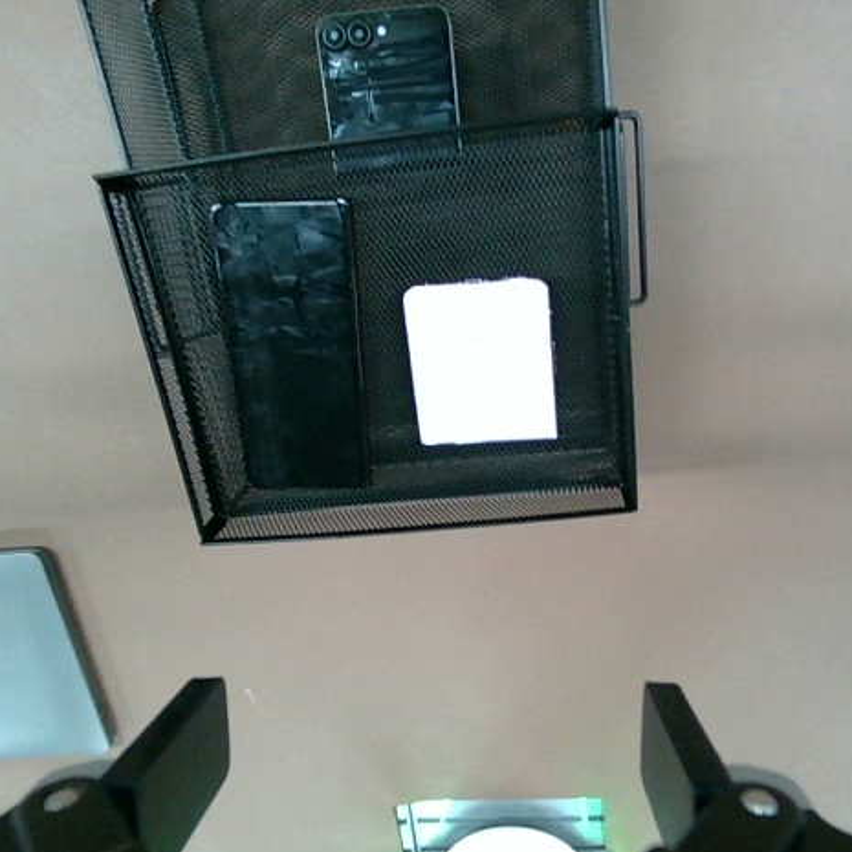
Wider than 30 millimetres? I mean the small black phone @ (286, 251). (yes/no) yes
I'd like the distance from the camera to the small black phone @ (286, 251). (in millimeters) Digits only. 362
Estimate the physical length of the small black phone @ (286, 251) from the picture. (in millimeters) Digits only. 157
